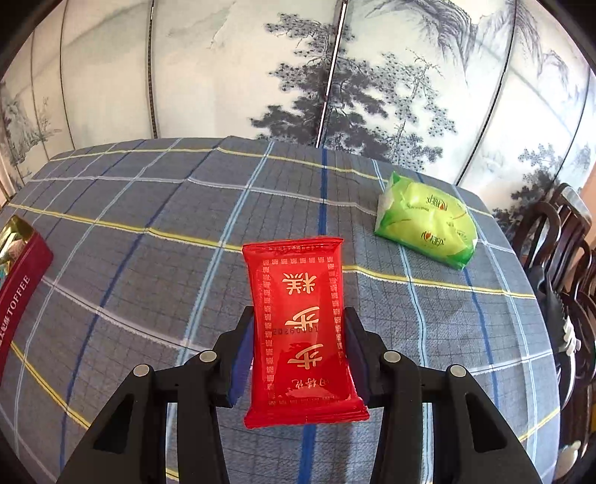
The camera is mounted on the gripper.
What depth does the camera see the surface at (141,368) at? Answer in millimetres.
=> The z-distance from the camera to the surface at (141,368) is 60 mm.
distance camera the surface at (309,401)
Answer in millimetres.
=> The surface at (309,401) sits 87 mm from the camera.
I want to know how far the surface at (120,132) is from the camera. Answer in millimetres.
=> The surface at (120,132) appears at a camera distance of 540 mm.
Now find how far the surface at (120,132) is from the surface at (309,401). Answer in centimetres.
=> The direct distance between the surface at (309,401) and the surface at (120,132) works out to 88.0 cm.
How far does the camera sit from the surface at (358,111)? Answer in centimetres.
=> In this image, the depth of the surface at (358,111) is roughly 49.6 cm.
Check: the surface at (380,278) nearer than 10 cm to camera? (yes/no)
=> No.
